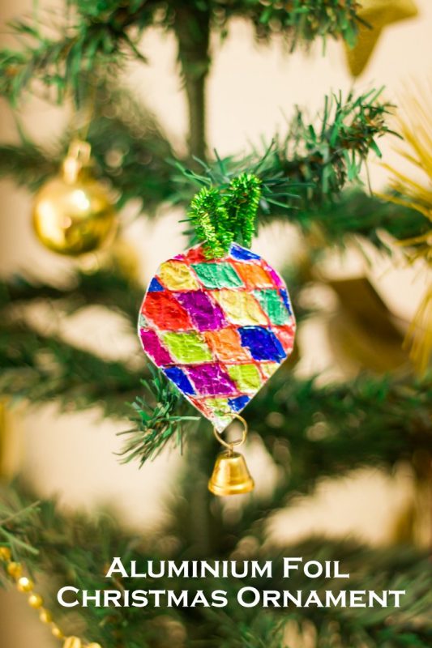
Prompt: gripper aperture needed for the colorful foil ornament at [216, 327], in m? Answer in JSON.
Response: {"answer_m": 0.064}

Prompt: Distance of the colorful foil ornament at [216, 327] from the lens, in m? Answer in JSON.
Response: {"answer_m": 0.376}

